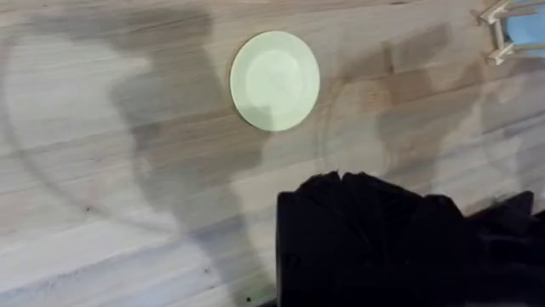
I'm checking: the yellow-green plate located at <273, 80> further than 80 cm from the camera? No
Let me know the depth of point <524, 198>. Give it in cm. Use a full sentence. Measured from the camera, point <524, 198> is 61.3 cm away.
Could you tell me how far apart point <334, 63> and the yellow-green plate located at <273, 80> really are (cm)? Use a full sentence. A string stretched from point <334, 63> to the yellow-green plate located at <273, 80> would measure 8.9 cm.
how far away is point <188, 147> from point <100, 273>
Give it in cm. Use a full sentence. The segment joining point <100, 273> and point <188, 147> has a length of 17.4 cm.
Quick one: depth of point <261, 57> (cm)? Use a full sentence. Point <261, 57> has a depth from the camera of 36.0 cm.
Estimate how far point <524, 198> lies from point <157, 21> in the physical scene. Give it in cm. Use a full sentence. Point <157, 21> and point <524, 198> are 71.9 cm apart.
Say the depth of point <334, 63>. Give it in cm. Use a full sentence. The range from the camera to point <334, 63> is 40.0 cm.
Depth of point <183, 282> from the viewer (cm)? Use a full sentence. The camera sees point <183, 282> at a depth of 39.4 cm.
